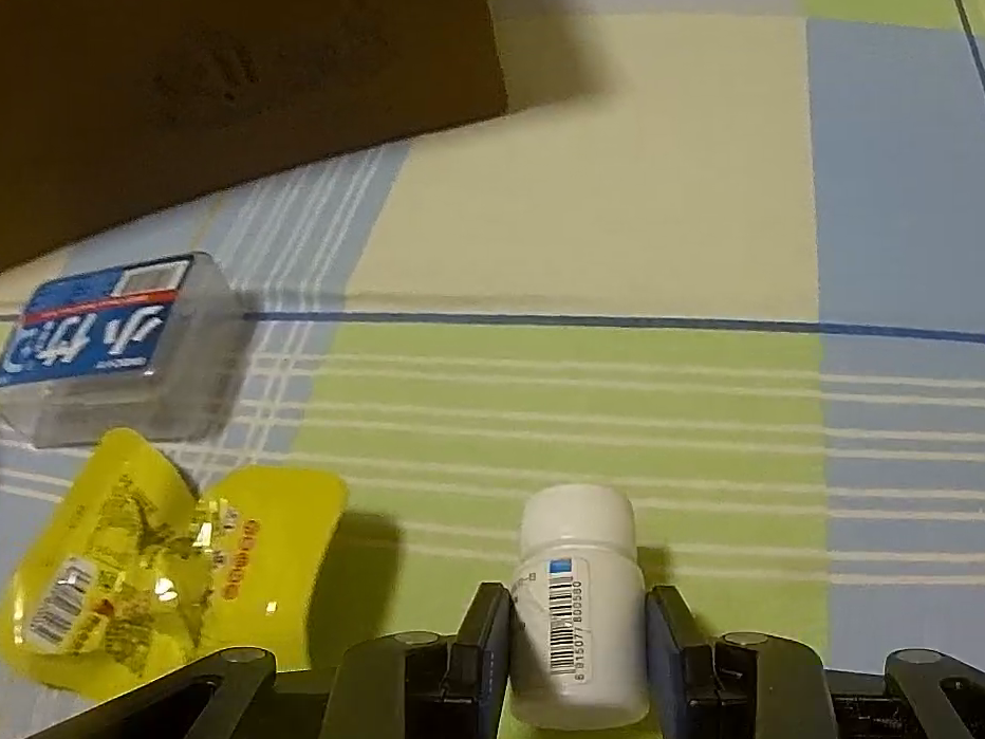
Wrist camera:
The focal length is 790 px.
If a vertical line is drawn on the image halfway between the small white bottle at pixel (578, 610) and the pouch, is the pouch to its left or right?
left
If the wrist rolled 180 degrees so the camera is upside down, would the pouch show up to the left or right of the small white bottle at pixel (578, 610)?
right
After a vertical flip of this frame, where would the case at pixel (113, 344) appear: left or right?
left
